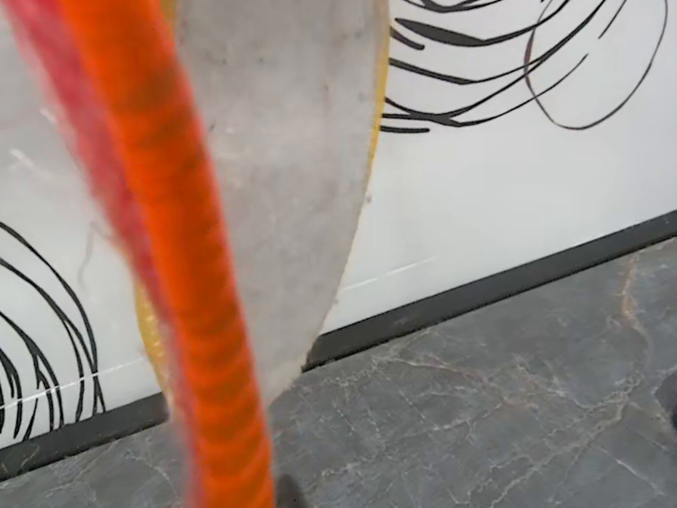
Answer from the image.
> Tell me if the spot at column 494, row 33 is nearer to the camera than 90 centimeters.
yep
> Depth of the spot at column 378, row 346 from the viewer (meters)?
0.424 meters
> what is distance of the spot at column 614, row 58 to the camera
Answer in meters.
0.468 meters
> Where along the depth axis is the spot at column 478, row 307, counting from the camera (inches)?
17.6 inches
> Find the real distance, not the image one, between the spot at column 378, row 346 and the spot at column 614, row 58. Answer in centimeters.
26.6 centimeters
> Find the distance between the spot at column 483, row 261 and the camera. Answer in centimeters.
49.6 centimeters
